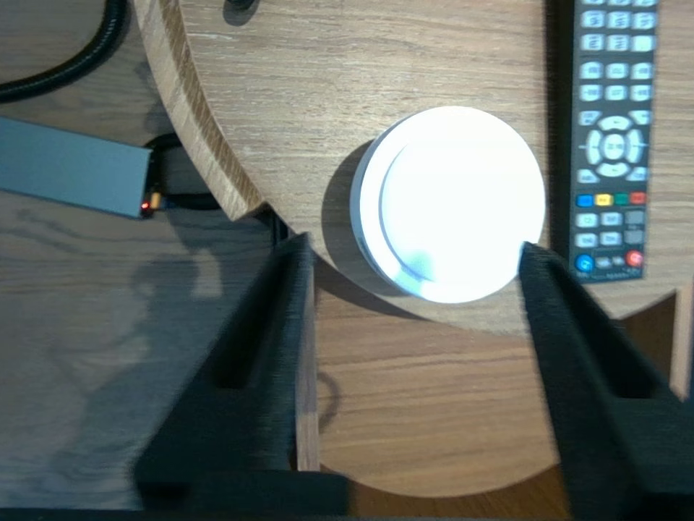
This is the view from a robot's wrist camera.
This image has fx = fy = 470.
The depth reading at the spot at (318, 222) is 23.9 centimetres.
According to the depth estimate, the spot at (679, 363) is 31.5 centimetres from the camera.
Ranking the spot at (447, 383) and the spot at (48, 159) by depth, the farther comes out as the spot at (48, 159).
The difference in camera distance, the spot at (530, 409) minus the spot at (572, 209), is 13.9 centimetres.
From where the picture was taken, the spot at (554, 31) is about 24.3 centimetres away.
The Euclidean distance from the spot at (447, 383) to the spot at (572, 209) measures 18.2 centimetres.
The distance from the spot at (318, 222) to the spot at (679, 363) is 27.4 centimetres.
